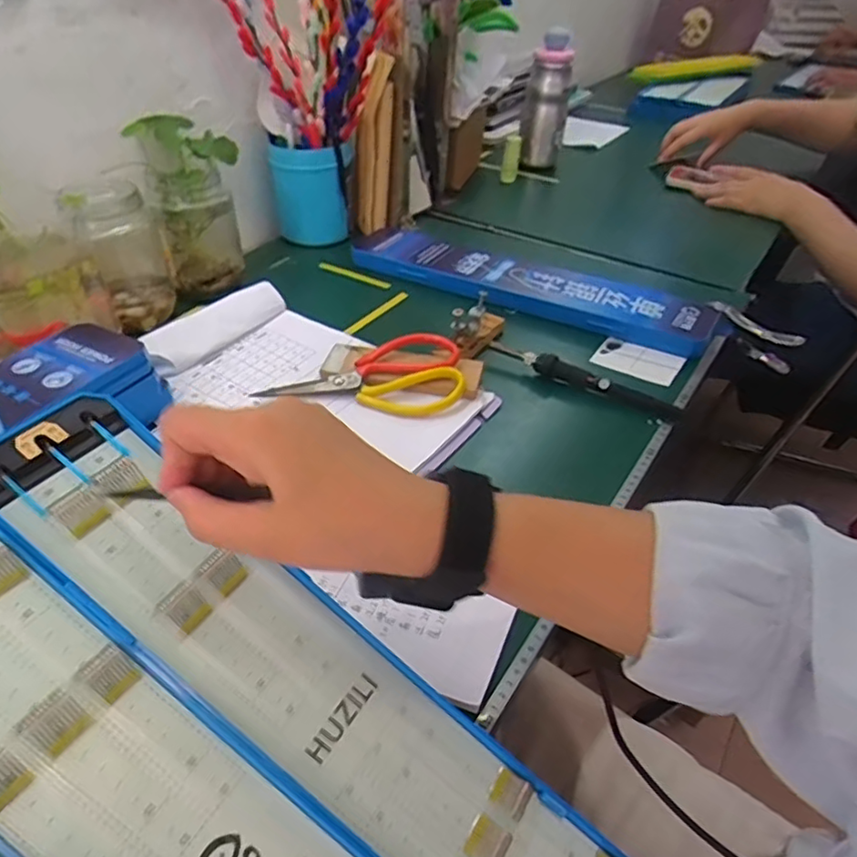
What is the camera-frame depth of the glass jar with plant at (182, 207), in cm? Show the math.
Edges: (166, 113), (230, 291)
Actual size parallel to the image plane ≈ 22.1 cm
Apparent size = √((230 − 166)² + (291 − 113)²) = 189 px
Focal length ≈ 600 px
Depth = focal length × actual size ÷ apparent size = 600 × 22.1 ÷ 189 = 70.2 cm
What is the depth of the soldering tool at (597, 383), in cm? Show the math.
Edges: (491, 344), (676, 420)
Actual size parallel to the image plane ≈ 19.8 cm
Apparent size = √((676 − 491)² + (420 − 344)²) = 200 px
Depth = focal length × actual size ÷ apparent size = 600 × 19.8 ÷ 200 = 59.4 cm
